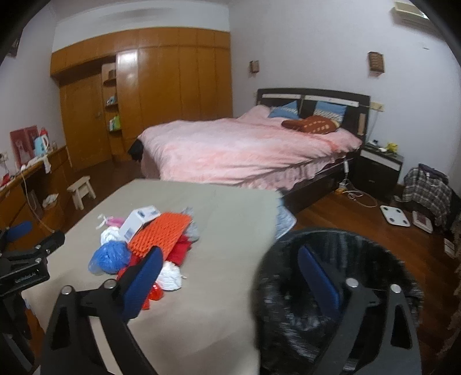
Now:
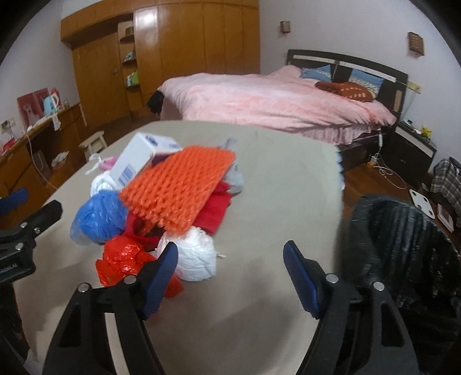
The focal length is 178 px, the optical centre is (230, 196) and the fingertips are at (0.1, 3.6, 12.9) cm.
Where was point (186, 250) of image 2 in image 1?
[163, 273]
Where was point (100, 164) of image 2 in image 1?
[105, 222]
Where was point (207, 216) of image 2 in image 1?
[175, 255]
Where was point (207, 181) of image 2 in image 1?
[173, 236]
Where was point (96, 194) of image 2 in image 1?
[106, 243]
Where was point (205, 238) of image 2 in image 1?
[174, 267]
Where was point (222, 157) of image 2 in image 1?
[182, 220]
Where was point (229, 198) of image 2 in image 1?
[190, 244]
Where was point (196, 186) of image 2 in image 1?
[167, 239]
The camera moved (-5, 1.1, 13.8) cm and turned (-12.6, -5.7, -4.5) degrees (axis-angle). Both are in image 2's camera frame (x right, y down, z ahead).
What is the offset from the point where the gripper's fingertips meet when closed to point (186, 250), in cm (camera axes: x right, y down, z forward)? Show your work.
Same point in image 1: (163, 273)
Lens distortion: too large to triangulate
Depth by eye ≈ 13.6 cm
Right of the camera ≈ -3.6 cm
Down from the camera ≈ 4.4 cm
From the fingertips = (right, down, depth) - fingertips = (-3.6, 4.4, 13.6) - (0.1, 3.6, 12.9) = (-3.7, 0.8, 0.7) cm
Between the fingers? maybe
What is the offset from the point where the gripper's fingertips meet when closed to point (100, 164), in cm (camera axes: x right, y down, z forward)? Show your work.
Same point in image 1: (105, 222)
Lens distortion: too large to triangulate
Depth by eye ≈ 21.9 cm
Right of the camera ≈ -20.3 cm
Down from the camera ≈ -5.1 cm
From the fingertips = (right, down, depth) - fingertips = (-20.3, -5.1, 21.9) - (0.1, 3.6, 12.9) = (-20.4, -8.7, 9.0) cm
Between the fingers? no
